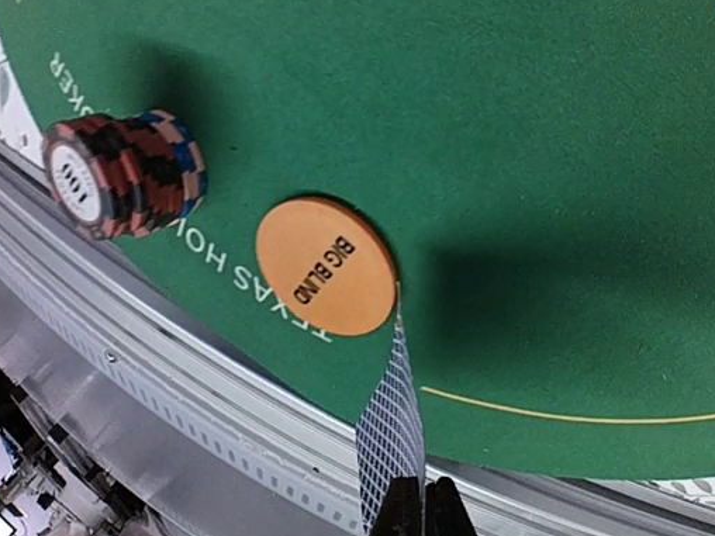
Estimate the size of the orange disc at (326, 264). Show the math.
Real span ~ 4.9 cm
Endpoints: (271, 209), (384, 322)
Span in the image = sqrt((384 - 271)**2 + (322 - 209)**2) = 160 px
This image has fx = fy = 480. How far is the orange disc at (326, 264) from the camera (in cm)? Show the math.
Depth = focal length * real span / span in the image = 480 * 4.9 / 160 = 14.7 cm
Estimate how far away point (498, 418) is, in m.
0.155
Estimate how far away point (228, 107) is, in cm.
12.8
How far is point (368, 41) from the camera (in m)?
0.104
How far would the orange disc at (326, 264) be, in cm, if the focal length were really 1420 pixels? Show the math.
Depth = focal length * real span / span in the image = 1420 * 4.9 / 160 = 43.5 cm
